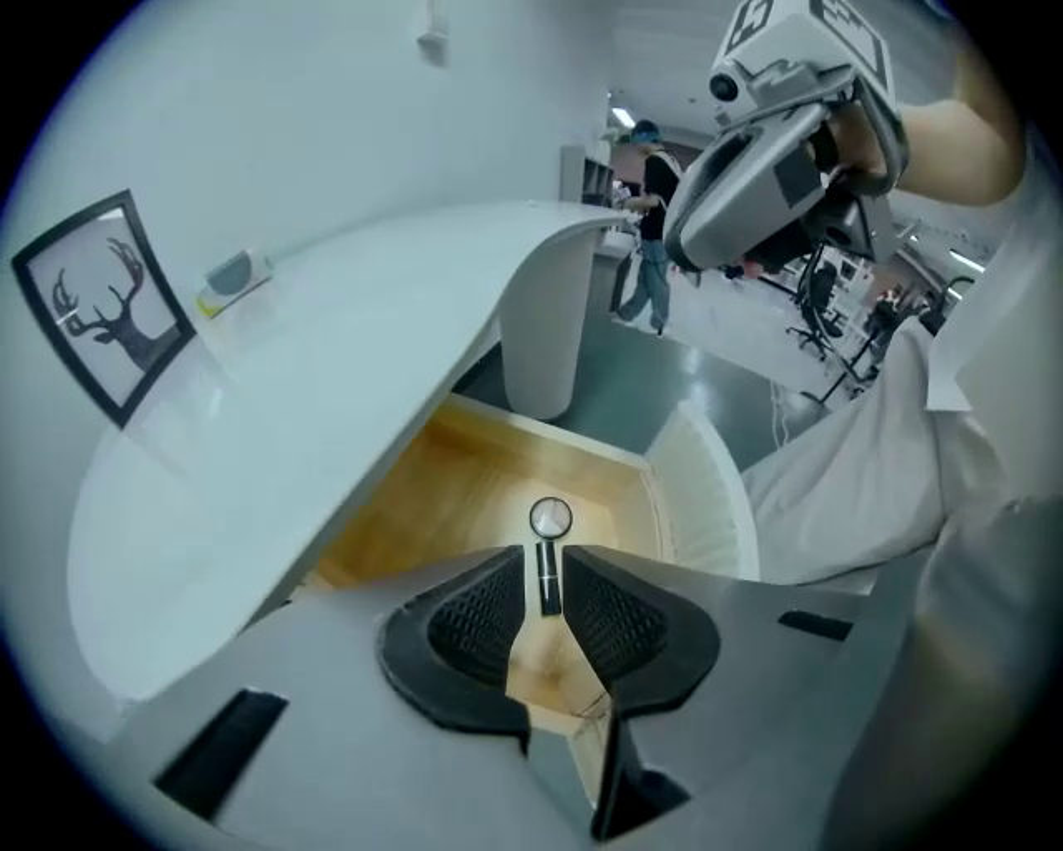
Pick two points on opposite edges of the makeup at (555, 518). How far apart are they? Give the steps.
Actual span ≈ 4.7 cm
Opposite edges: (530, 518), (572, 518)
Span in pixels = 572 - 530 = 42 px
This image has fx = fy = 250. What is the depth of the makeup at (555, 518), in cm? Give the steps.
Distance = focal length × actual span / span in pixels = 250 × 4.7 / 42 = 28.0 cm
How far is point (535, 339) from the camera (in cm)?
76.0
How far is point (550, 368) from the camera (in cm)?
84.9
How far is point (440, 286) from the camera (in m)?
0.147
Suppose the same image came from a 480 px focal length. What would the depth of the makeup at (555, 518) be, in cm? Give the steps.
Distance = focal length × actual span / span in pixels = 480 × 4.7 / 42 = 53.7 cm
